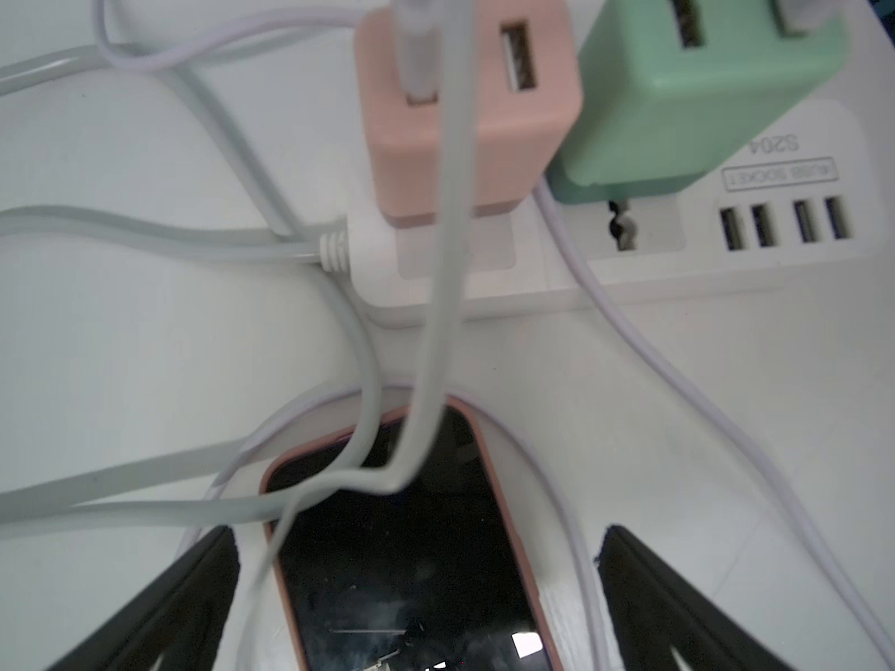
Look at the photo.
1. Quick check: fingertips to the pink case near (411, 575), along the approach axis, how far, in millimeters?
10 millimeters
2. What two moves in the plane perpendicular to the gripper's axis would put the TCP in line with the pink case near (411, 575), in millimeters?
left by 2 millimeters and down by 27 millimeters
